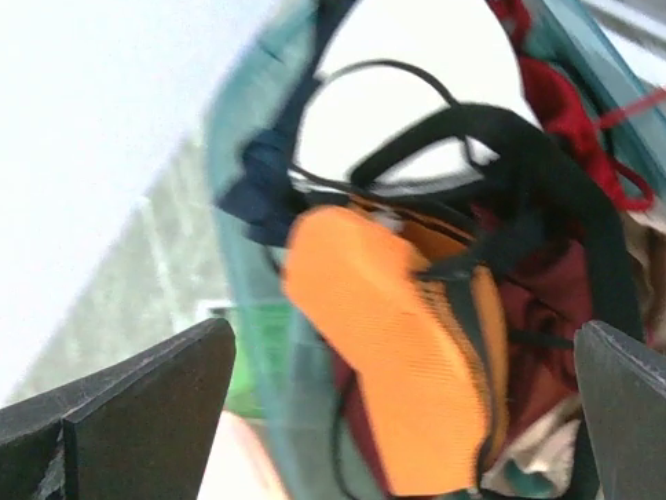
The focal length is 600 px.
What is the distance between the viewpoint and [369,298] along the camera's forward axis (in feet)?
0.80

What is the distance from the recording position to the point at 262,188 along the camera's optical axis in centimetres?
37.9

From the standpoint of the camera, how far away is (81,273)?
65.0cm

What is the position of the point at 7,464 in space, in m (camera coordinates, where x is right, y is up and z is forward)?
(-0.037, -0.025, 0.075)

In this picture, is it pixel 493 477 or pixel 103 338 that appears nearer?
pixel 493 477

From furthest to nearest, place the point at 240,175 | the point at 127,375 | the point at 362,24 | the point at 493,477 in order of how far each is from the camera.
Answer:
the point at 240,175 → the point at 362,24 → the point at 493,477 → the point at 127,375

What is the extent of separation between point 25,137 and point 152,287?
0.16 meters

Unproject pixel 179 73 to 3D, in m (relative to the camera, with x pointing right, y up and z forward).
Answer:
(-0.137, 0.160, 0.573)

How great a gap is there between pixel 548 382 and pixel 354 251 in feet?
0.33

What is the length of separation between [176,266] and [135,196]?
0.351 feet

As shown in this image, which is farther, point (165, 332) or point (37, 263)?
point (37, 263)

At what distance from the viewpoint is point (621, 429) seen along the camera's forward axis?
10.4cm

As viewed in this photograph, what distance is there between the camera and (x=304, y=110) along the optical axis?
0.35 metres

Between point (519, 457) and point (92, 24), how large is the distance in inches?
18.36

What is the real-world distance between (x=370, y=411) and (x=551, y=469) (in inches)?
3.72

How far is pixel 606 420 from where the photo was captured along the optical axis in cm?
11.3

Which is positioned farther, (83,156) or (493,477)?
(83,156)

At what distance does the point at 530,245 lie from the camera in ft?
0.79

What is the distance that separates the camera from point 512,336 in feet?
0.81

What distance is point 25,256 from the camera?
0.61 m

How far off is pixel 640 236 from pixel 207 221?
0.40m

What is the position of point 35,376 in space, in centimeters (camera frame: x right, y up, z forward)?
(-30.7, -13.3, 67.4)

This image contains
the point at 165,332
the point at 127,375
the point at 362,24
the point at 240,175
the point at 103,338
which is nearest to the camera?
the point at 127,375
